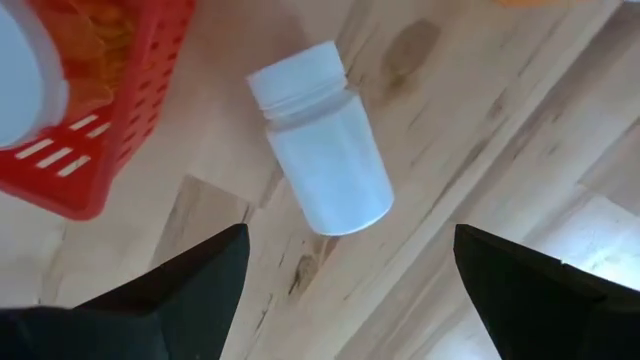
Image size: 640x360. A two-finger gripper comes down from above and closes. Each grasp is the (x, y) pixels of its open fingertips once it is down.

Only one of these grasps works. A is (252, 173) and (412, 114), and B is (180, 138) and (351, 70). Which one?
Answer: A

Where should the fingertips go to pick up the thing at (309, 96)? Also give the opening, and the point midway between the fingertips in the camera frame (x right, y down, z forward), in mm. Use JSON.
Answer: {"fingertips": [[261, 155], [390, 107]], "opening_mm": 61, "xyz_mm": [-1, -22, 146]}

